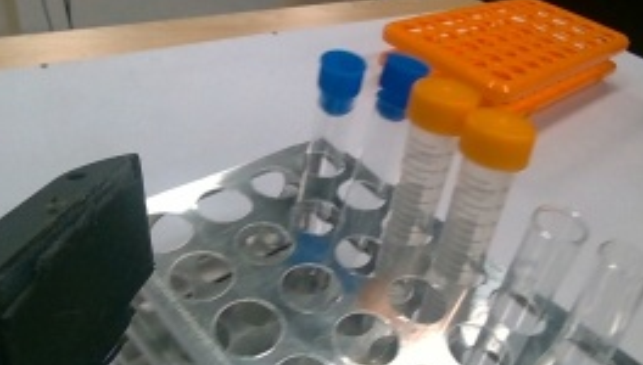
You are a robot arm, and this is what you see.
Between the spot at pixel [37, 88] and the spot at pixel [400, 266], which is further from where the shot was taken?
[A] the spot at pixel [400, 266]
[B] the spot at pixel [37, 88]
B
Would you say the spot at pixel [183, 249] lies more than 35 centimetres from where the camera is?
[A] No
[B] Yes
A
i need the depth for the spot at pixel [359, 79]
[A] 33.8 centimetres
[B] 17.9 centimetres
B
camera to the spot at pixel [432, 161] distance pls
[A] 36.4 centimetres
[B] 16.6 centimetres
B
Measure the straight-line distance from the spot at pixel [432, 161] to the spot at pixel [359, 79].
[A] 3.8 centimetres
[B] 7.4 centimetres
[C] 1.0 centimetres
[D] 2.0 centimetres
A
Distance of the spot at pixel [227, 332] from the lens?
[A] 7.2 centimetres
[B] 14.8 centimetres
B
